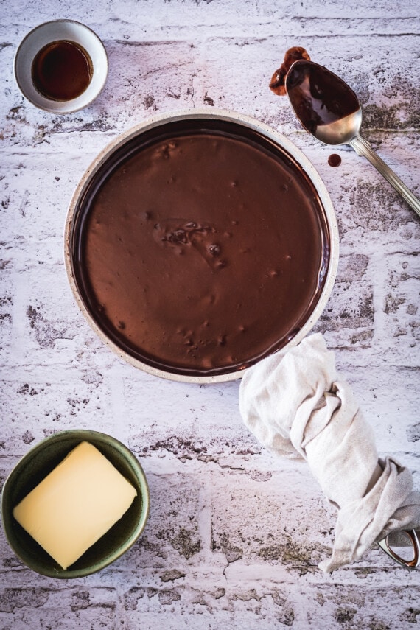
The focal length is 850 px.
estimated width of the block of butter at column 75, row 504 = 0.058 m
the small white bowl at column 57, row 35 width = 0.070 m
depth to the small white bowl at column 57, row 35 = 0.642 m
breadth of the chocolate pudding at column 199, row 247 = 0.187 m
